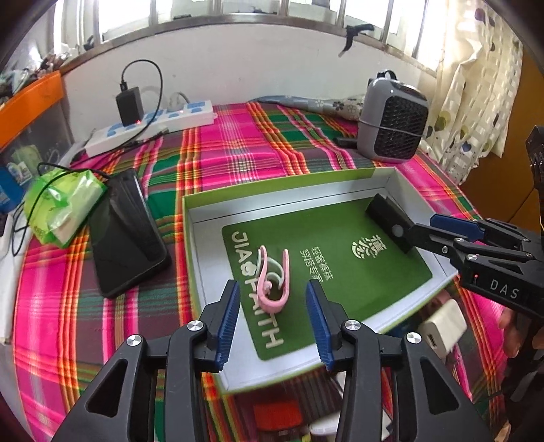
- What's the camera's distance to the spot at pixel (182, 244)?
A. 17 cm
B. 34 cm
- A
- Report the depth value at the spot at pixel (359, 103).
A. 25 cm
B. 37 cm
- B
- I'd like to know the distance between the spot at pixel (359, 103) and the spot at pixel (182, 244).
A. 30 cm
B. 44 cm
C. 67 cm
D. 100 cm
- B
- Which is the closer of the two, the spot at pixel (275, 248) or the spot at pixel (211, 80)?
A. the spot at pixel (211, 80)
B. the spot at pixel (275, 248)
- B
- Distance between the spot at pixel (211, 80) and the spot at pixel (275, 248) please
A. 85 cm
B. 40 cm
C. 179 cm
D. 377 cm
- B
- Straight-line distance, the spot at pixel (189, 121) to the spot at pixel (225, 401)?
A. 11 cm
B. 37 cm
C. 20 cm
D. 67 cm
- B
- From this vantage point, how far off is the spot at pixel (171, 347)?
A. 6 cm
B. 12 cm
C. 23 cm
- A
